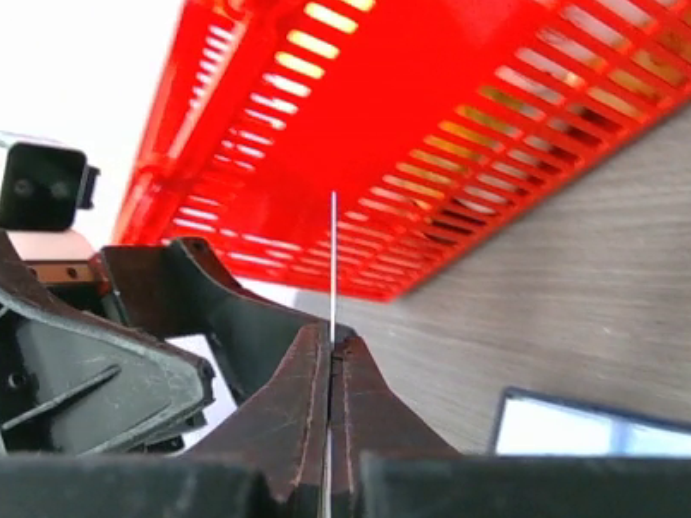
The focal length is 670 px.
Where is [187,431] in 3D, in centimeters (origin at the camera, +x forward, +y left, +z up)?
(28.1, 6.6, -7.3)

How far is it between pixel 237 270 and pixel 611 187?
27.2 centimetres

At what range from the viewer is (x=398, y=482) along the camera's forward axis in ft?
0.114

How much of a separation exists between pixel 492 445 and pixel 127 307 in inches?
9.30

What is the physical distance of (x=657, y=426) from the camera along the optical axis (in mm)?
311

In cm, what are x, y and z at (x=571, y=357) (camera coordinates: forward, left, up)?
(37.9, -12.8, -5.6)

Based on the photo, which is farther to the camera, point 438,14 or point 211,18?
point 211,18

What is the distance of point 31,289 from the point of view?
0.239m

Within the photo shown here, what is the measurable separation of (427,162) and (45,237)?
0.702 ft

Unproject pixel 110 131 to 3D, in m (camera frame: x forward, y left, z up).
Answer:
(0.825, 0.289, 0.157)

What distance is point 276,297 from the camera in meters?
0.856

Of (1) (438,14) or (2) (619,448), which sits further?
(2) (619,448)

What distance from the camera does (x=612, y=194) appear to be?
391 mm

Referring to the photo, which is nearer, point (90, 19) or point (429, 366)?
point (429, 366)

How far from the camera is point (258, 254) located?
493 mm

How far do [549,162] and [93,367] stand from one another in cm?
28.3

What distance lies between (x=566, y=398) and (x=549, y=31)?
7.65 inches

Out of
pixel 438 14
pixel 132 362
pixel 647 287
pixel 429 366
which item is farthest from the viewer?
pixel 429 366

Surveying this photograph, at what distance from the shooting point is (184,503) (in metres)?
0.033

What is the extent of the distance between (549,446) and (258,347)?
0.177 meters

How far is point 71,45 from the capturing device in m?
0.811

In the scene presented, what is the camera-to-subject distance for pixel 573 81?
0.339m

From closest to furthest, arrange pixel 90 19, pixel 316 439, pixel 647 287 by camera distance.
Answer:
pixel 316 439
pixel 647 287
pixel 90 19
